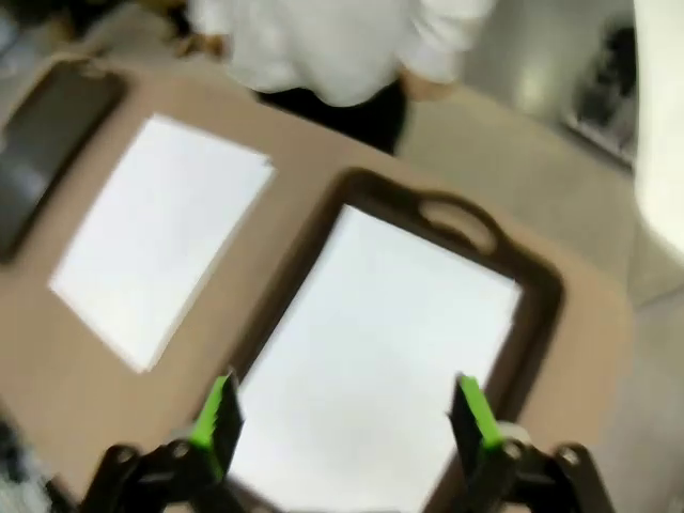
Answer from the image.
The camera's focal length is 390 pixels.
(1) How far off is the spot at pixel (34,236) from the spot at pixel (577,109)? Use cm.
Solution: around 205.9 centimetres
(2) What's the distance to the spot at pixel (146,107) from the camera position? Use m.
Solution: around 0.512 metres
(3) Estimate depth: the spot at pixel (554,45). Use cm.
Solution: around 168.6 centimetres
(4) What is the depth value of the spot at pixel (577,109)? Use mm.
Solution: around 1523 millimetres
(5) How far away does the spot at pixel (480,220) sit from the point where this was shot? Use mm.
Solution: around 402 millimetres
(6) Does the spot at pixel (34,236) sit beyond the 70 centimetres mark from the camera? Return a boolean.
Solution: false
